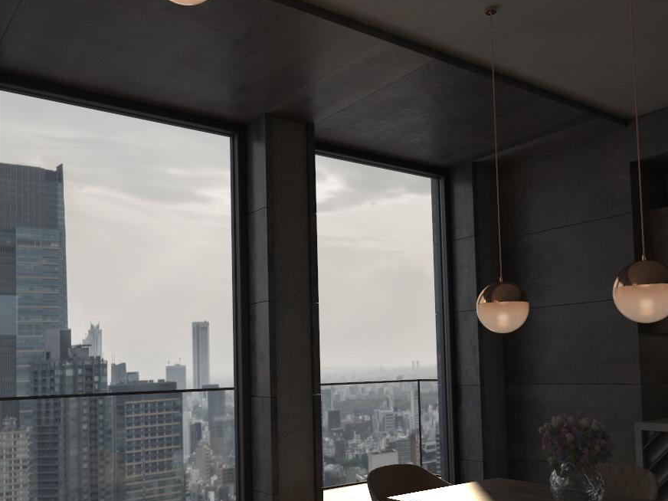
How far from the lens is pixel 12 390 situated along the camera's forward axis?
3585mm

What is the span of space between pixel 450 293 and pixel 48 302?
10.2ft

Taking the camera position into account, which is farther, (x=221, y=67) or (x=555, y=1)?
(x=221, y=67)

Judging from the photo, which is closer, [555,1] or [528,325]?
[555,1]

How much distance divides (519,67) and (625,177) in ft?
4.55

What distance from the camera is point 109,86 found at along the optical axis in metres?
4.02

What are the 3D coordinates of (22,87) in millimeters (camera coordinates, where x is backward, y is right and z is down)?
(-3861, -1691, -875)

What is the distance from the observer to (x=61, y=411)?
3707mm

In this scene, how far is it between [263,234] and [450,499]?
2.10 meters

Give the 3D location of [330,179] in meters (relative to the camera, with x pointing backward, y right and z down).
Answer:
(-5.06, -0.02, -0.51)

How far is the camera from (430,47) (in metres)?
3.71

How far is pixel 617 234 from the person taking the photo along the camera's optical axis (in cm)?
478

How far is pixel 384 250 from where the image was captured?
526 centimetres

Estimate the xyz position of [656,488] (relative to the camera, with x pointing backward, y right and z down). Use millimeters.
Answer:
(-3110, 1557, 1140)

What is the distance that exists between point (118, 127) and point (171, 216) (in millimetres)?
595

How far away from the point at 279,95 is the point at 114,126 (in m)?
1.00

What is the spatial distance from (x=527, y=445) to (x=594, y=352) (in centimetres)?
97

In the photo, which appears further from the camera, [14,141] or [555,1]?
[14,141]

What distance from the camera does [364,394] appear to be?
16.2 feet

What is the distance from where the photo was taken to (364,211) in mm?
5201

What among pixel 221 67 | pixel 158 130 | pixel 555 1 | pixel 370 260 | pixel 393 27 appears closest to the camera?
pixel 555 1

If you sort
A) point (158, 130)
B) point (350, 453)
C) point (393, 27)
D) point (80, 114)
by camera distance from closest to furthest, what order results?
point (393, 27) → point (80, 114) → point (158, 130) → point (350, 453)

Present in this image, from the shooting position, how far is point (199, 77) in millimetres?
3927
